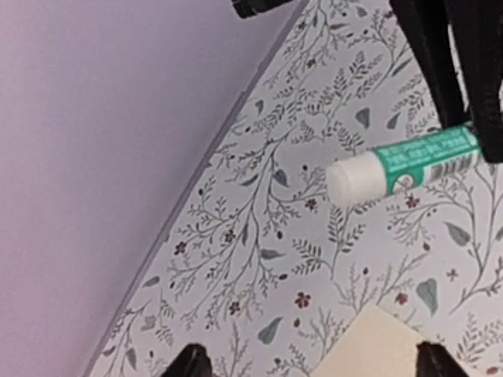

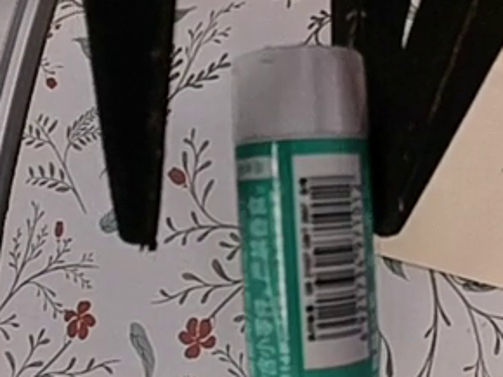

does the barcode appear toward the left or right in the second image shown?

Right

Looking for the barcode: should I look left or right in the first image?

Right

